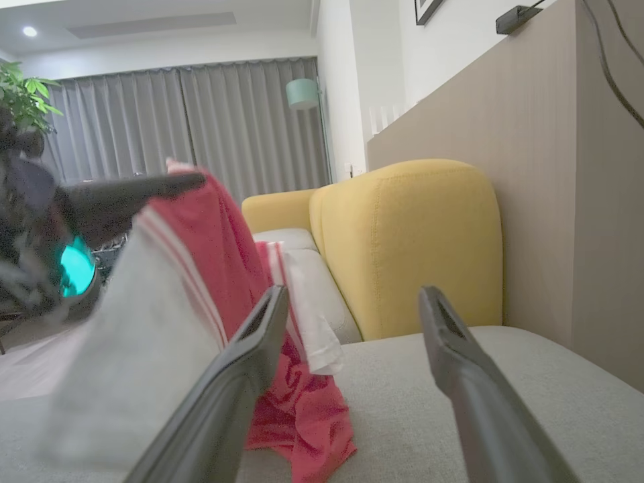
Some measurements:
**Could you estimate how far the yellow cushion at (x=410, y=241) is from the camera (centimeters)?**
65.5

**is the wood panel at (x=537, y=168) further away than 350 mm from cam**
Yes.

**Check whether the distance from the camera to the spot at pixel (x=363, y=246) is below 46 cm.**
No.

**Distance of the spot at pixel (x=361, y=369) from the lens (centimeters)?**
45.5

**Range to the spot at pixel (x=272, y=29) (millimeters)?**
3536

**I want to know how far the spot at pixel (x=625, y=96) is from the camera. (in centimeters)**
48.3

